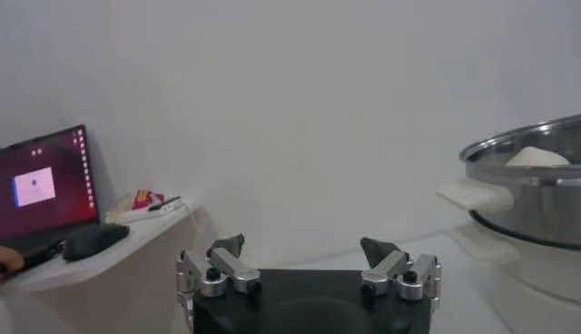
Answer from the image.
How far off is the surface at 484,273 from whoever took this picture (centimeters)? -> Around 48.7 cm
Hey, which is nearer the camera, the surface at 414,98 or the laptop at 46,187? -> The surface at 414,98
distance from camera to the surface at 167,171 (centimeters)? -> Around 70.7 cm
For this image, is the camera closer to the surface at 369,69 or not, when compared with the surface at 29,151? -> Yes
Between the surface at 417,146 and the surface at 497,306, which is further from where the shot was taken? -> The surface at 417,146
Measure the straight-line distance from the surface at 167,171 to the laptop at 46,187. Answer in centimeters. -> Around 29.9 cm
